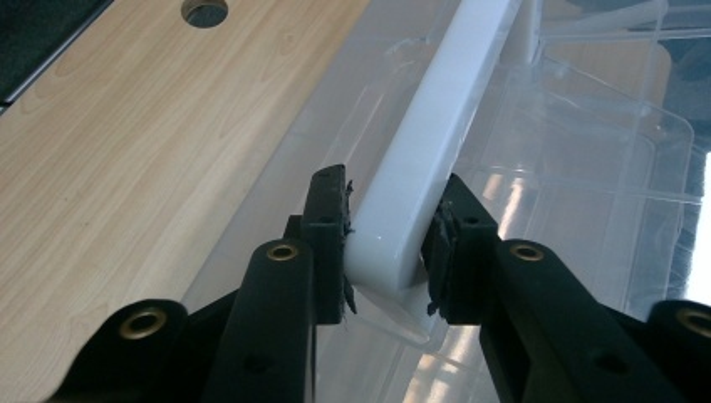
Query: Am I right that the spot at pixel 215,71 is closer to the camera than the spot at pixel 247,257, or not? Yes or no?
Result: no
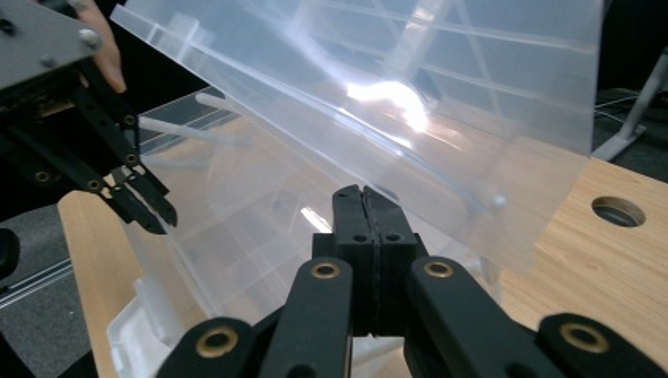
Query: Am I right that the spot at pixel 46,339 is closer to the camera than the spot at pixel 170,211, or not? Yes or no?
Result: no
